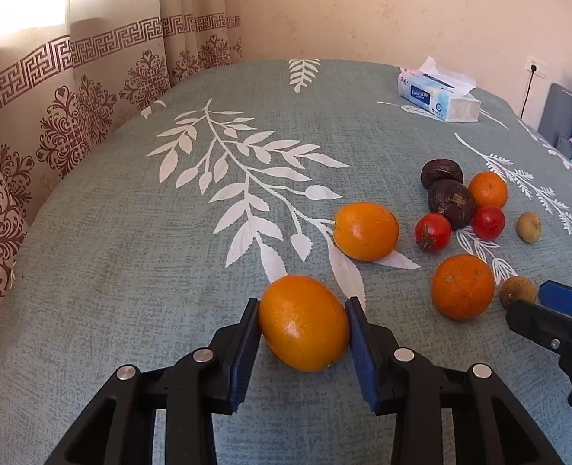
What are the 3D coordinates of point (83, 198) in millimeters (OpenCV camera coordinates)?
(-199, -34, 204)

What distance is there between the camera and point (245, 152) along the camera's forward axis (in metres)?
0.264

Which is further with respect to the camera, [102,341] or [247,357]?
[102,341]

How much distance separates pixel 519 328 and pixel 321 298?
11.7 cm

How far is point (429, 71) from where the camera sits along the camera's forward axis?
1.181 feet

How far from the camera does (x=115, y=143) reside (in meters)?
0.285

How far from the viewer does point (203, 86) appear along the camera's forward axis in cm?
42.7

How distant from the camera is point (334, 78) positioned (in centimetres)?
42.9

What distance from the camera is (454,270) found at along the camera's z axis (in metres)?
0.125

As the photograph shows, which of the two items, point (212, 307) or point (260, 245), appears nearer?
point (212, 307)

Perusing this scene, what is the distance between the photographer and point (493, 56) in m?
0.785

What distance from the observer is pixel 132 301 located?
0.143 m

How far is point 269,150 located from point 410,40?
1.114 meters

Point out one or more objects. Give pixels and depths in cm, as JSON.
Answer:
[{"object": "grey-green tablecloth", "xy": [132, 254], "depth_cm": 17.0}, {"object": "oval orange", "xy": [303, 322], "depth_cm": 10.1}]

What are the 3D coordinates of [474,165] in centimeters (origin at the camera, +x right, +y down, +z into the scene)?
(21.9, -8.1, 24.8)

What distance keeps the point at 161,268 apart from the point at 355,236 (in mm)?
127

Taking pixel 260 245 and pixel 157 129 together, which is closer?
pixel 260 245

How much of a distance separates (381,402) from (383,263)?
0.382 feet
